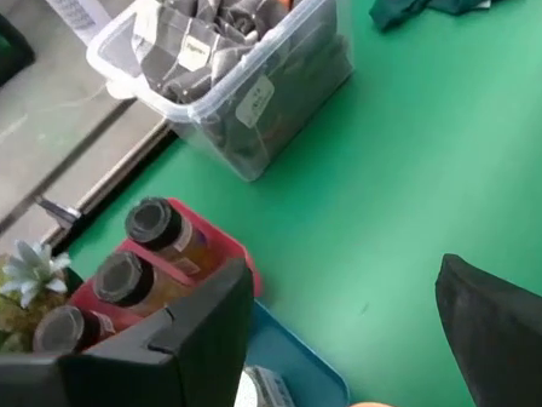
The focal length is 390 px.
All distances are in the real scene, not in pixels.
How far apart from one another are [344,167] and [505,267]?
19.3 centimetres

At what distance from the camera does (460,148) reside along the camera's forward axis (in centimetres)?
40.7

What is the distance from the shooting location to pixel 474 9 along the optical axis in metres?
0.492

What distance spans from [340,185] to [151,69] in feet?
0.743

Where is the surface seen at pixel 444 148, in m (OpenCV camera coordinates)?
(0.190, -0.060, 0.413)

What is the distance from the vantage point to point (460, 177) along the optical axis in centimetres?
39.2

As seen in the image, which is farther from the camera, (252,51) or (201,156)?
(201,156)

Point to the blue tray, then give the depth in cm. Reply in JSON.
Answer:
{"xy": [301, 365], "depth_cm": 35.4}

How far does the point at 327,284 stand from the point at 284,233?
2.96 inches

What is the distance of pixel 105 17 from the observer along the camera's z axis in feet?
5.732

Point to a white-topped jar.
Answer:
(264,394)

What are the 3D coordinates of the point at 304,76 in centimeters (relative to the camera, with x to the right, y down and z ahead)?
(3.7, -13.8, 42.8)

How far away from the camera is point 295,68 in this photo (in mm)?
408

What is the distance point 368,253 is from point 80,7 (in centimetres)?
171.2

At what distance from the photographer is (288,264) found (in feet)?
1.343

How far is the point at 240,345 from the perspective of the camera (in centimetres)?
9.1

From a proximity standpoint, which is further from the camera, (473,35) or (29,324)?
(473,35)

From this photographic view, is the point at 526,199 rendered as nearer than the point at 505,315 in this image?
No

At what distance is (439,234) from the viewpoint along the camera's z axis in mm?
372
